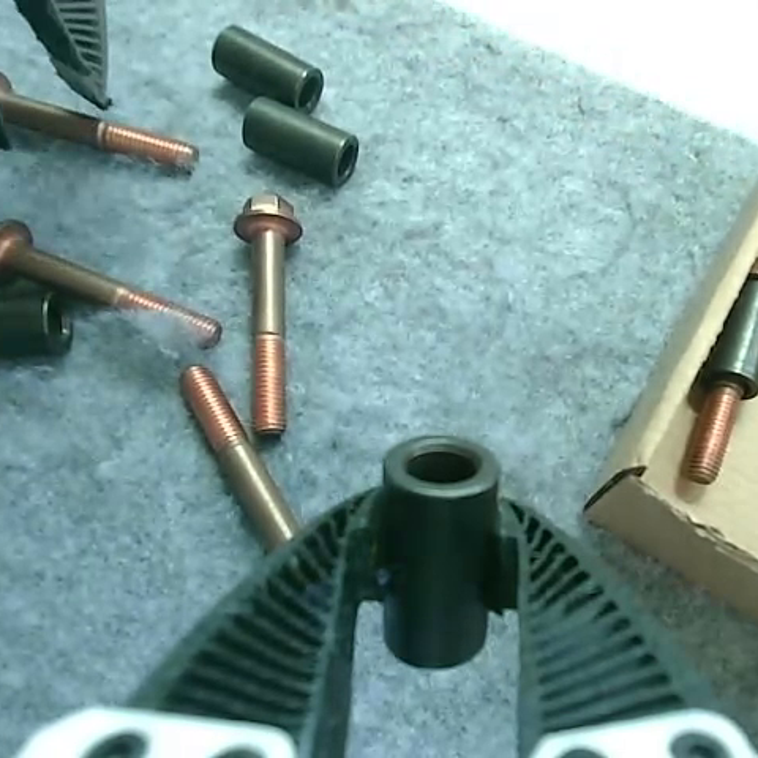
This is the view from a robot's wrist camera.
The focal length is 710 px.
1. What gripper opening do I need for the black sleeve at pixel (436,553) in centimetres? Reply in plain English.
That'd be about 2.0 centimetres.
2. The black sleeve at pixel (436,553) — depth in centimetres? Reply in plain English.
Somewhere near 11.1 centimetres.
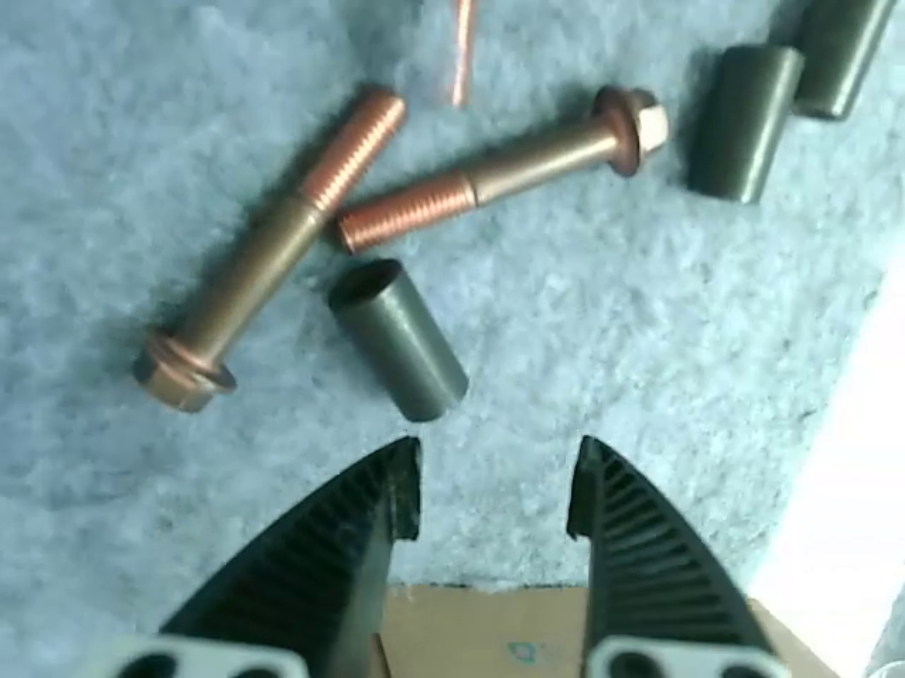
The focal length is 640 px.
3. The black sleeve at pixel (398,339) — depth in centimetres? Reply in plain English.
Somewhere near 13.3 centimetres.
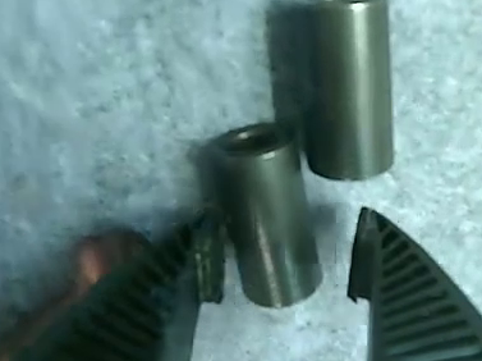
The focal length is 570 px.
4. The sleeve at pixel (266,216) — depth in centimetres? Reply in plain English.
Somewhere near 11.2 centimetres.
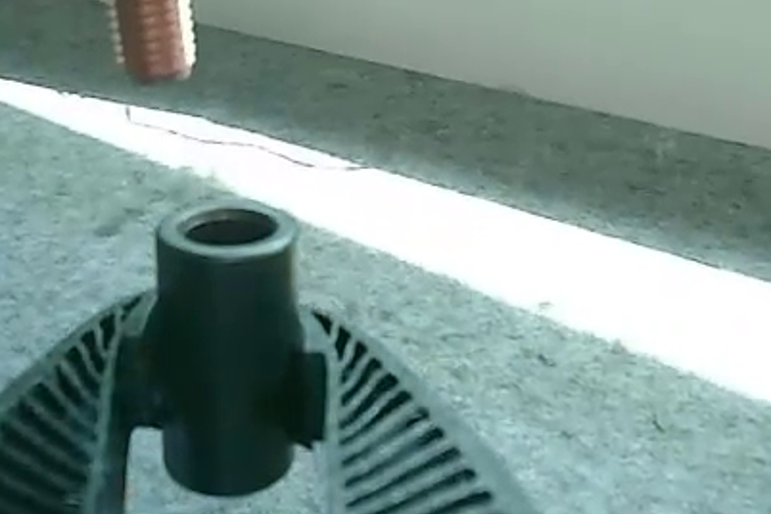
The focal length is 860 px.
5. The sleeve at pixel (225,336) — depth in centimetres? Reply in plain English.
Somewhere near 11.0 centimetres.
